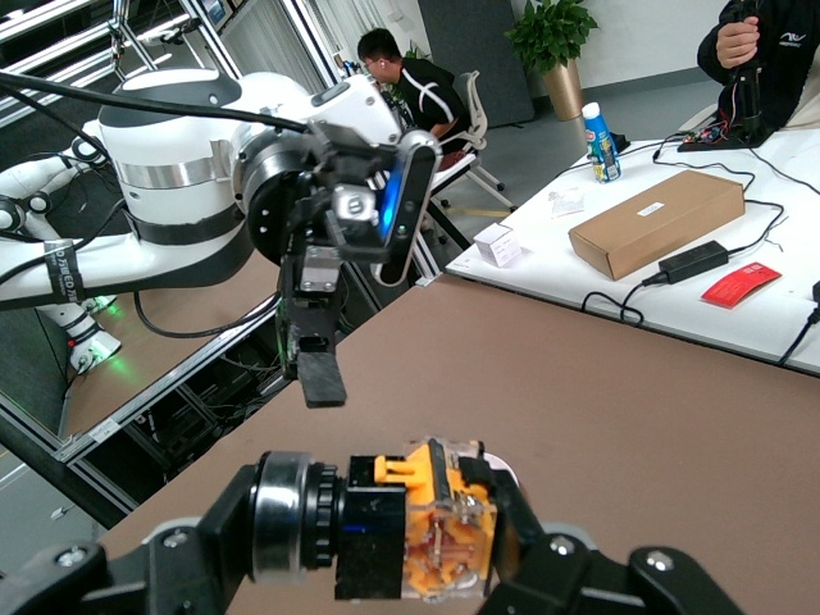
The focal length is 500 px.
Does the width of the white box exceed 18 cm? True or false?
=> false
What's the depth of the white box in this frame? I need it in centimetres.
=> 119.9 cm
